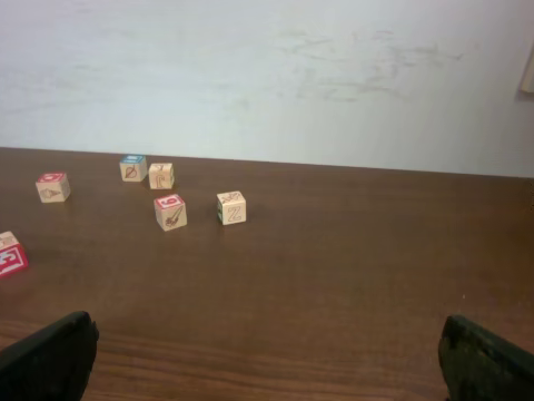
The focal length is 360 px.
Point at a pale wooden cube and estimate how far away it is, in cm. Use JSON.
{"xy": [230, 201], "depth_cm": 44.6}
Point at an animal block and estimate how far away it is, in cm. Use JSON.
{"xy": [134, 167], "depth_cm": 54.3}
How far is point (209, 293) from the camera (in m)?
0.349
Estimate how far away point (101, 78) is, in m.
0.585
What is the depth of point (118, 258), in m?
0.389
